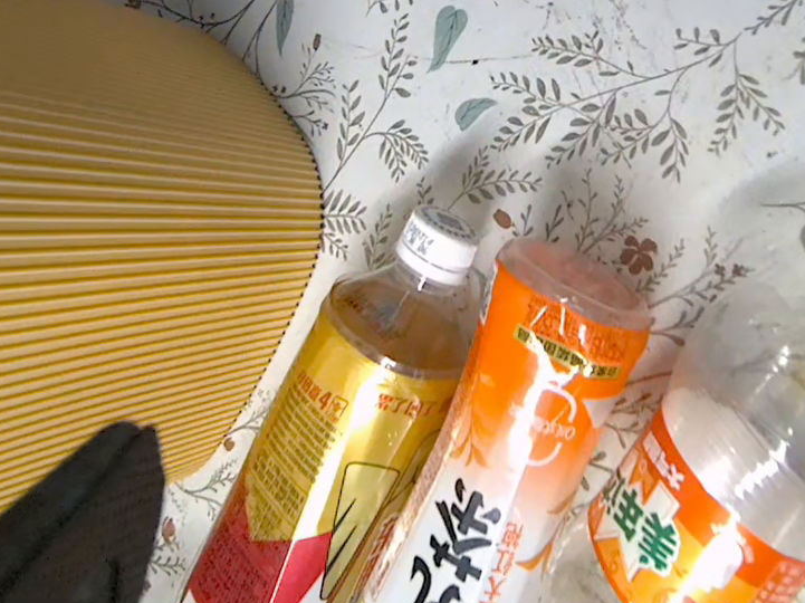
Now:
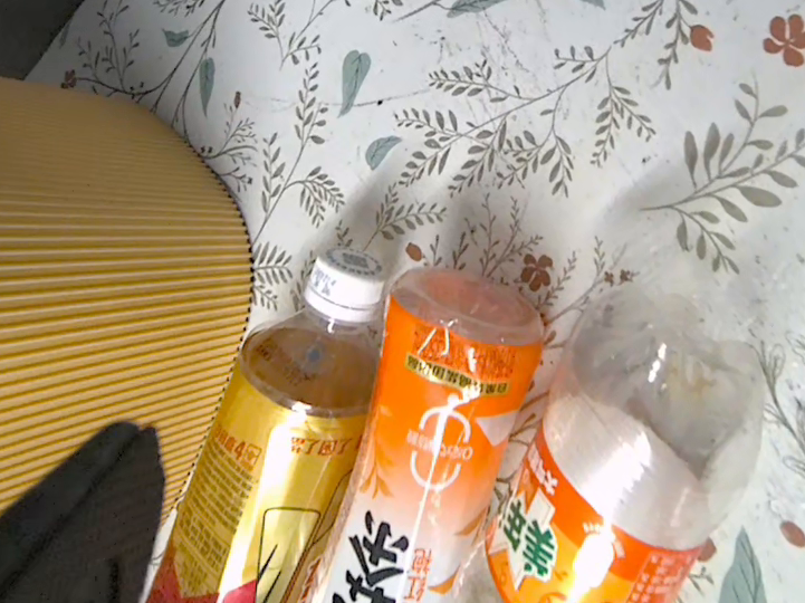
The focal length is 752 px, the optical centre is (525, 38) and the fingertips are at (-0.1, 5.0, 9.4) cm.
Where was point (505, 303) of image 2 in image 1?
[607, 283]
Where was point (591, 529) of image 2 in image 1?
[718, 530]
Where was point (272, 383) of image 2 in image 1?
[362, 335]
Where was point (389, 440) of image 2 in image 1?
[487, 409]
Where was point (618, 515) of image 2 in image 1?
[745, 518]
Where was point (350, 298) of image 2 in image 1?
[444, 259]
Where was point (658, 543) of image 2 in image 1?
[787, 552]
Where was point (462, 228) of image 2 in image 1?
[558, 201]
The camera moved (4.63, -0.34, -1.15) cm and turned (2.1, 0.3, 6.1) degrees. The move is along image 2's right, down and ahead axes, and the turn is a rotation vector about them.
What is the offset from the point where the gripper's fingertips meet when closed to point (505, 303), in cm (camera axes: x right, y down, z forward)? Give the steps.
In image 1: (607, 283)
Lens distortion: small
Corrected for the turn = (607, 283) rotated by (-2.1, -0.3, -6.1) degrees = (631, 304)
Disparity in x = 631 − 505 = 126 px
Pixels from centre = 631 − 525 = 106 px
Depth = (focal length × move right − pixels from centre × move ahead) ÷ disparity = (752 × 4.63 − 106 × (-1.15)) ÷ 126 = (3481.76 − (-121.9)) ÷ 126 = 3603.66 ÷ 126 = 28.6 cm
Right of the camera ≈ -0.8 cm
Down from the camera ≈ 9.4 cm
From the fingertips = (right, down, depth) − fingertips = (-0.8, 9.4, 28.6) − (-0.1, 5.0, 9.4) = (-0.7, 4.4, 19.2) cm
Between the fingers? no
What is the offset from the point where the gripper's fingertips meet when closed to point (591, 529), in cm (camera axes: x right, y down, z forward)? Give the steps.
In image 1: (718, 530)
Lens distortion: small
Corrected for the turn = (718, 530) rotated by (-2.1, -0.3, -6.1) degrees = (772, 546)
Disparity in x = 772 − 591 = 181 px
Pixels from centre = 772 − 525 = 247 px
Depth = (focal length × move right − pixels from centre × move ahead) ÷ disparity = (752 × 4.63 − 247 × (-1.15)) ÷ 181 = (3481.76 − (-284.05)) ÷ 181 = 3765.81 ÷ 181 = 20.8 cm
Right of the camera ≈ 1.8 cm
Down from the camera ≈ 12.8 cm
From the fingertips = (right, down, depth) − fingertips = (1.8, 12.8, 20.8) − (-0.1, 5.0, 9.4) = (1.9, 7.8, 11.4) cm
Between the fingers? no
